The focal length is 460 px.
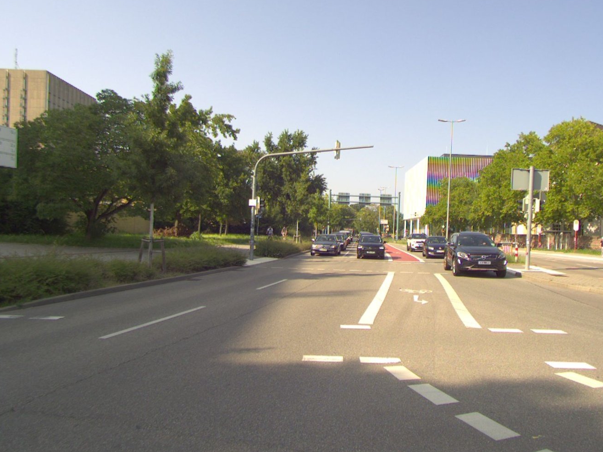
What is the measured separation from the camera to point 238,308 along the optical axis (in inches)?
349

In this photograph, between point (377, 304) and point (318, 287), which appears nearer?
point (377, 304)

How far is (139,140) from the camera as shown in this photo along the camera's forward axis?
13.5 meters

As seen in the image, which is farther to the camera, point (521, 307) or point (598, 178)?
point (598, 178)

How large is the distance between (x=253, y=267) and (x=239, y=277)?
3816 mm

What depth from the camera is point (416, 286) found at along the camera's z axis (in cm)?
1310

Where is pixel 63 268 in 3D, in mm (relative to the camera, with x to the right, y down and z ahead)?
(-5225, 912, 10104)

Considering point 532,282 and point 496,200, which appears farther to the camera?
point 496,200

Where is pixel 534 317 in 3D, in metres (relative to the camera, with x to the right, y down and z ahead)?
(4.26, 1.61, 8.19)

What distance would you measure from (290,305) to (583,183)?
56952 millimetres

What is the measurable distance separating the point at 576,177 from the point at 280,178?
44266mm

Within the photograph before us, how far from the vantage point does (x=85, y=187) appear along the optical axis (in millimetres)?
24778

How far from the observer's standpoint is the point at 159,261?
1508cm

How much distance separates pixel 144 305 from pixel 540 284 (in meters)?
11.6

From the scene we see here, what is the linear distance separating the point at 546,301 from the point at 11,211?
2917cm

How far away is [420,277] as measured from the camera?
626 inches

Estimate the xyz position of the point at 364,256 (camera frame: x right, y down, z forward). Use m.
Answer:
(4.07, 1.86, 29.30)

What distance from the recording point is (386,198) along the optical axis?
230 feet

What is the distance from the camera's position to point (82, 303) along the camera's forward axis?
9205 mm

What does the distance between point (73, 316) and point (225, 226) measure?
50777 mm

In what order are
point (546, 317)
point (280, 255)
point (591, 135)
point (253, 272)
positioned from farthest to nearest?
point (591, 135), point (280, 255), point (253, 272), point (546, 317)

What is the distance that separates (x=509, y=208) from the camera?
68.5 m

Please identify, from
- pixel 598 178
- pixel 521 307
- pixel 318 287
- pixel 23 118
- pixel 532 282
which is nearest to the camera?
pixel 521 307
